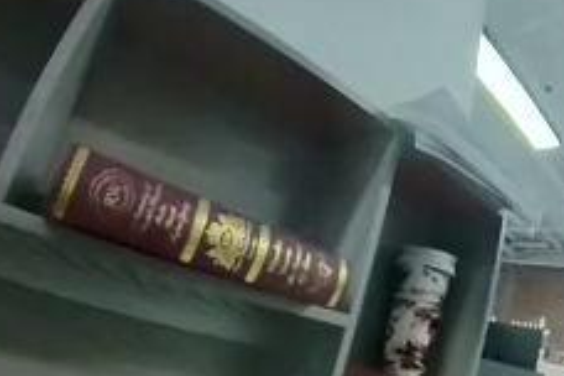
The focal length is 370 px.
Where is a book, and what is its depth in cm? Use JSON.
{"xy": [102, 199], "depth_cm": 18.6}
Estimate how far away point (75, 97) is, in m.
0.304
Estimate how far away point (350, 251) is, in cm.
38.6
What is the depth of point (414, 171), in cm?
47.5
